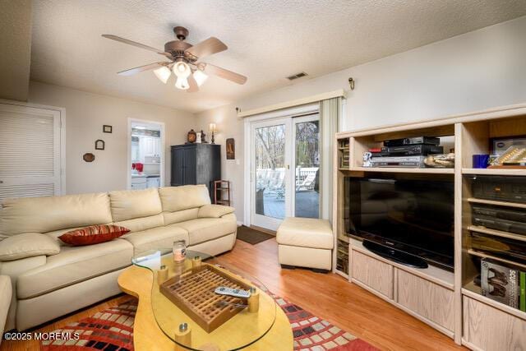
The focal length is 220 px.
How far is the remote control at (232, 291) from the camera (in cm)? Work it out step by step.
Opposite edges: (214, 289), (250, 294)
Real span across the line of sight ≈ 21.2 cm
Span in pixels = √((250 − 214)² + (294 − 289)²) = 36 px
Distance from the camera = focal length × real span / span in pixels = 220 × 21.2 / 36 = 129.6 cm
